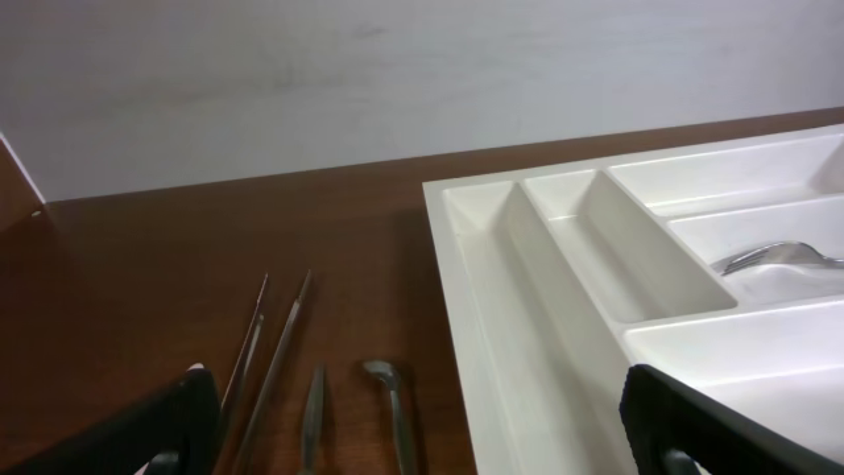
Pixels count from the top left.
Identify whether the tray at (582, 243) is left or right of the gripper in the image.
Right.
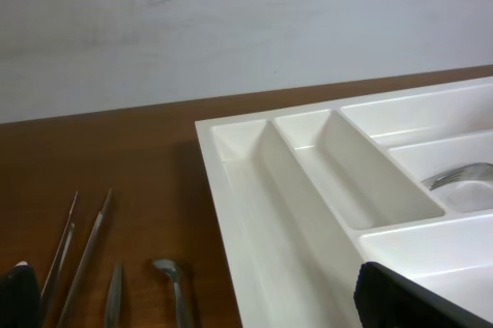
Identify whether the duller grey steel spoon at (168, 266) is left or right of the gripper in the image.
Left.
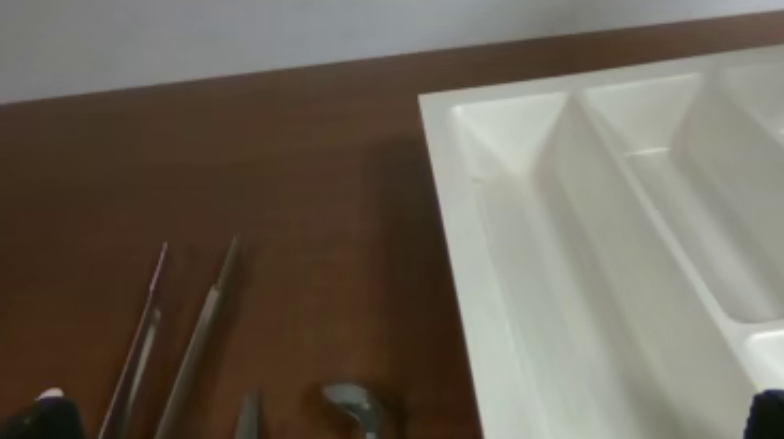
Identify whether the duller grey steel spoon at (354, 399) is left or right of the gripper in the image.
Left.
